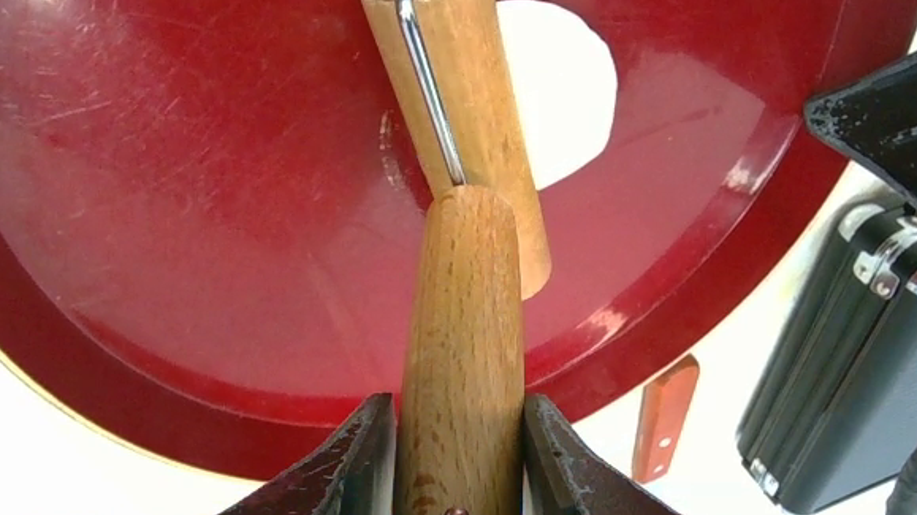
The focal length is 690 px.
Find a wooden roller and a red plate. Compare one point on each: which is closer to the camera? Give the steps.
Wooden roller: pixel (463, 385), depth ≈ 13.2 cm
Red plate: pixel (127, 103), depth ≈ 17.6 cm
Compare the depths: 13.2 < 17.6
Closer: wooden roller
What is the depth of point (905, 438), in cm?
39.3
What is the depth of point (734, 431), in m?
0.46
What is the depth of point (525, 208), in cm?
18.5
